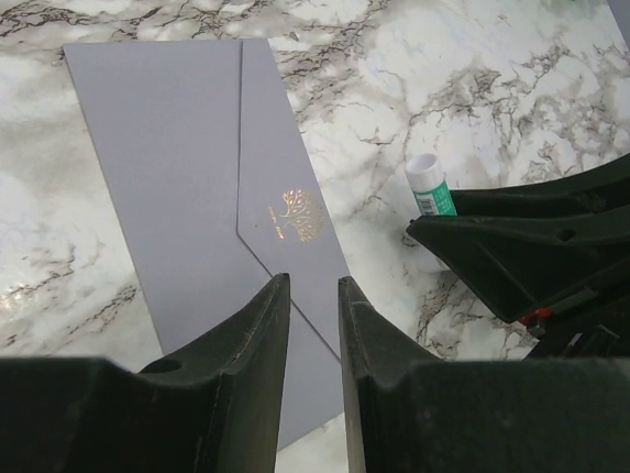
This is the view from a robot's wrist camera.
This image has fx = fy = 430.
<question>Depth to the surface at x=297, y=149, please.
1. 256mm 2. 149mm</question>
<answer>1.</answer>
<question>Depth of the surface at x=462, y=316 minus depth of the small gold emblem at x=298, y=216?
1. 12mm 2. 48mm 3. 24mm 4. 6mm</question>
<answer>2.</answer>
<question>What distance is there between the small gold emblem at x=298, y=216 and the surface at x=41, y=116?
1. 77mm 2. 132mm</question>
<answer>2.</answer>
<question>Work out which of the surface at x=242, y=367 and the surface at x=48, y=369 is closer to the camera.
1. the surface at x=242, y=367 2. the surface at x=48, y=369</question>
<answer>2.</answer>
<question>what is distance between the surface at x=134, y=141 and the surface at x=128, y=110
A rough figure will do.</question>
<answer>16mm</answer>
<question>How far apart are the surface at x=297, y=149 and the surface at x=48, y=369 in real space, point to point?
1. 806mm 2. 1504mm 3. 231mm 4. 432mm</question>
<answer>3.</answer>
<question>Depth to the surface at x=41, y=116, please.
1. 99mm 2. 196mm</question>
<answer>2.</answer>
<question>Can you measure the surface at x=242, y=367 to the surface at x=462, y=316?
1. 251mm 2. 173mm 3. 362mm 4. 523mm</question>
<answer>1.</answer>
